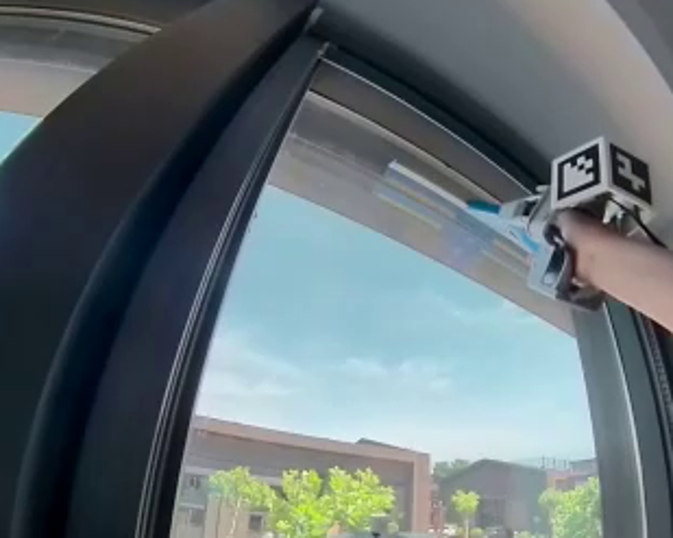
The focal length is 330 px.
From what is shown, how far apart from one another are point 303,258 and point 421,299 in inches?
7.45

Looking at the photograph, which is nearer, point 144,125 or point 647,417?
point 144,125

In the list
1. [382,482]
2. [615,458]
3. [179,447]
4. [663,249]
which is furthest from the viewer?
[615,458]

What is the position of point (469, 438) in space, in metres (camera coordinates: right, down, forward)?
(0.196, 0.243, 0.409)

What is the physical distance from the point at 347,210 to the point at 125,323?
1.326 feet

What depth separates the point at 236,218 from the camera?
0.237m

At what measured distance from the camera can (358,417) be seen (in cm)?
37.4

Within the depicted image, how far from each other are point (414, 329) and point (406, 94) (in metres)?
0.325

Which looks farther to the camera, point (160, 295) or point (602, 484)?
point (602, 484)

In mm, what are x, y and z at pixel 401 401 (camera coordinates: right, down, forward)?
(86, 175, 403)

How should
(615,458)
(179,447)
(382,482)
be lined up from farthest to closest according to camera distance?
(615,458) → (382,482) → (179,447)

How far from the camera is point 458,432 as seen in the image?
0.409 m

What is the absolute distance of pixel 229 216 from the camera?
8.91 inches

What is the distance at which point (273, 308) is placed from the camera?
0.403 metres

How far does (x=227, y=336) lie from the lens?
1.190 feet

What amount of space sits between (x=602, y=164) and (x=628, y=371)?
1.820 ft

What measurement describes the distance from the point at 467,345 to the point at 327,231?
0.280 meters

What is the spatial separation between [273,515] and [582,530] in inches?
23.97

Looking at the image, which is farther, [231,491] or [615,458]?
[615,458]

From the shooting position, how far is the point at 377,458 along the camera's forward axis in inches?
13.95

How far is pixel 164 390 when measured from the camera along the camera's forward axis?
15.1 cm

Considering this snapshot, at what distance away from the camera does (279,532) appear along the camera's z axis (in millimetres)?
276

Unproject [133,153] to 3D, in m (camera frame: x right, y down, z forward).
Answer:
(-0.117, -0.072, 0.185)
